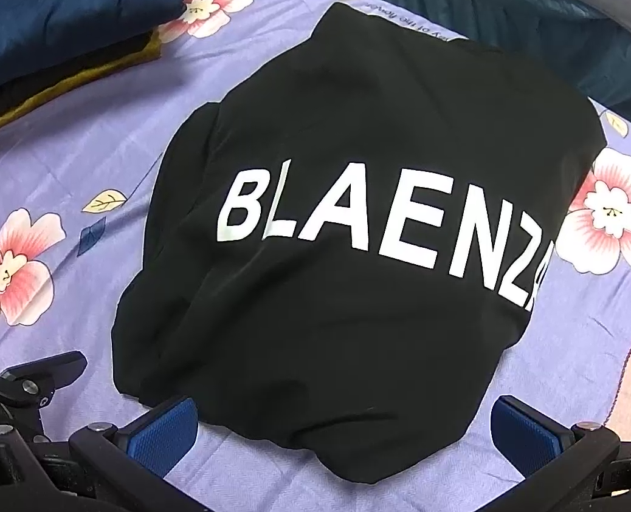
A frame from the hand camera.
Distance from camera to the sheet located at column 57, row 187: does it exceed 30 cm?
Yep
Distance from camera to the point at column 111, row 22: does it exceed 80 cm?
Nope
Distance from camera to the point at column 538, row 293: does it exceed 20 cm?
Yep
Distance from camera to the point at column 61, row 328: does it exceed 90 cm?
Nope
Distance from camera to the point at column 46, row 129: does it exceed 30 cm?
Yep
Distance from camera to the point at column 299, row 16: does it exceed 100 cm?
Nope
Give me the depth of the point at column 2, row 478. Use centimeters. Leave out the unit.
7.0
